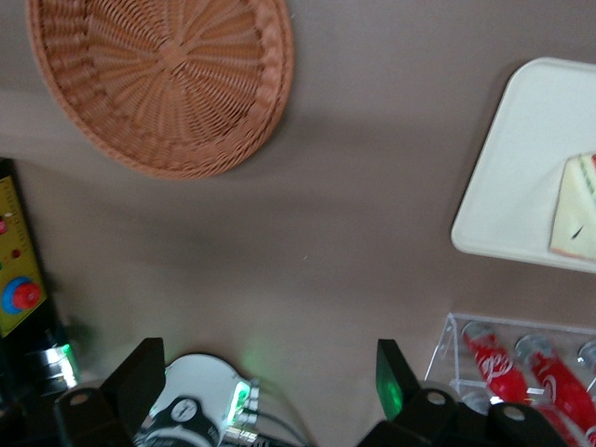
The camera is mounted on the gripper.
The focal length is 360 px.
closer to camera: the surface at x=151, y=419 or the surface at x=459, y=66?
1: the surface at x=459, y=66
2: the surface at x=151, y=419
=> 1
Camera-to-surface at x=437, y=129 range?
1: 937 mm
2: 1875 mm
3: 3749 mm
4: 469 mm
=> 4
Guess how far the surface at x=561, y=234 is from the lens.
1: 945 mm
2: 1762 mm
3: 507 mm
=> 3
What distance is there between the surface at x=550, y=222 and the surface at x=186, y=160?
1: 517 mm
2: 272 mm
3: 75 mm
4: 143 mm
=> 1
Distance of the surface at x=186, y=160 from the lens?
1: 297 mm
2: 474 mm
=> 2
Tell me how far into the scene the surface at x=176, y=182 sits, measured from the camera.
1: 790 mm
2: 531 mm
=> 2
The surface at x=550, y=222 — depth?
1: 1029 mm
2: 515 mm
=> 2
